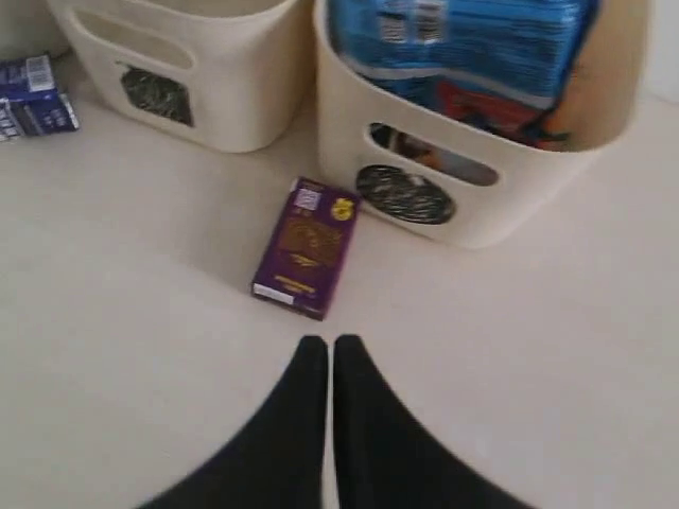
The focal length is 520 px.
### To center the gripper's aim on the circle bin seen at (215, 73), which vertical direction in the camera picture? Answer in a sentence.
Go up to aim at the circle bin seen at (215, 73).

### How far must the fingertips go to be at the dark purple carton seen at (302, 262)? Tell me briefly.
Something like 219 millimetres.

### Identify whether the circle bin seen at (215, 73) is left or right of the gripper in the image. Answer in a sentence.
That's left.

